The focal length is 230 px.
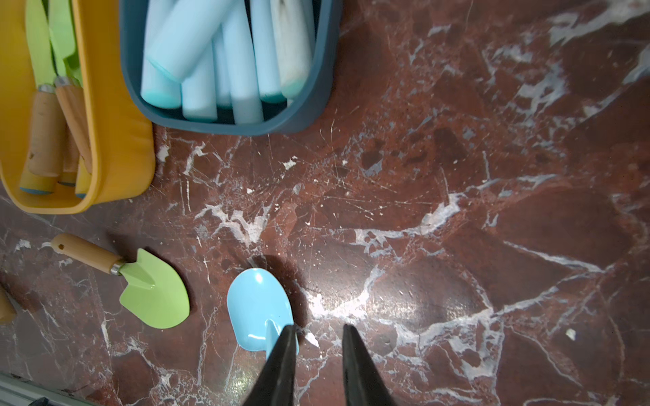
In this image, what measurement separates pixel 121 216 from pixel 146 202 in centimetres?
5.0

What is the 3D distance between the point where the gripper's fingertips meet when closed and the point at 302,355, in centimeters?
16.7

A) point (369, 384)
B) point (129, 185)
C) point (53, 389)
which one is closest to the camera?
point (369, 384)

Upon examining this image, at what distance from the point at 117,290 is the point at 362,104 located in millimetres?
386

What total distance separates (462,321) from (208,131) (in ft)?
0.77

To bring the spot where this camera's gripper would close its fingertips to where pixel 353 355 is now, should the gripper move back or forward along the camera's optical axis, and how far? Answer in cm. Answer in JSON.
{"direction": "back", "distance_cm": 2.1}

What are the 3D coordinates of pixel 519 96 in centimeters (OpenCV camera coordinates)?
(13.9, -6.9, 15.7)

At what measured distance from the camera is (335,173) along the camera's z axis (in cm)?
20.2

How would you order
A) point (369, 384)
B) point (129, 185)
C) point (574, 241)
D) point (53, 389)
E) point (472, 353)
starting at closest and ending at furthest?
point (369, 384)
point (574, 241)
point (472, 353)
point (129, 185)
point (53, 389)

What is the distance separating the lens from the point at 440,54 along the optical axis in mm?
168

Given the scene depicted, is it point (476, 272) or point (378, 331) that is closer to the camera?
point (476, 272)

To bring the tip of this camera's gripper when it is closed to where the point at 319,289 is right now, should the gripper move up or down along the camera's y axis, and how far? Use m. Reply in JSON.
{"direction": "down", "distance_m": 0.025}

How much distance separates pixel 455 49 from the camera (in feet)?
0.54

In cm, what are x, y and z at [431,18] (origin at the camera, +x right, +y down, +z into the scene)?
(8.3, -12.7, 16.7)

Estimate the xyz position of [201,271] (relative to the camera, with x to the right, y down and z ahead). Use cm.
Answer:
(-13.4, 7.2, 26.3)

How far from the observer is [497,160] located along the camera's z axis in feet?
0.54

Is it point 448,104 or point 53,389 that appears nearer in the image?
point 448,104

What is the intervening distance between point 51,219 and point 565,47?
1.993ft

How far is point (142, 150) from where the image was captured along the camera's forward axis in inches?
9.49

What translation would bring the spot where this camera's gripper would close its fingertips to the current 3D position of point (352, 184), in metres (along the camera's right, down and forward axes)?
(0.029, -0.066, 0.103)

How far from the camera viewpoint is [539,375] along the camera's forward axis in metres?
0.17

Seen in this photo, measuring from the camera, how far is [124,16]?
0.547 ft

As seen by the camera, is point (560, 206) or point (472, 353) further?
point (472, 353)

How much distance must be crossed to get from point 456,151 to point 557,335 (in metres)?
0.14

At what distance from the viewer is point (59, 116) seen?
23.9cm

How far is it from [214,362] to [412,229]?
0.878 feet

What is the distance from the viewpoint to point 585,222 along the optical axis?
153 millimetres
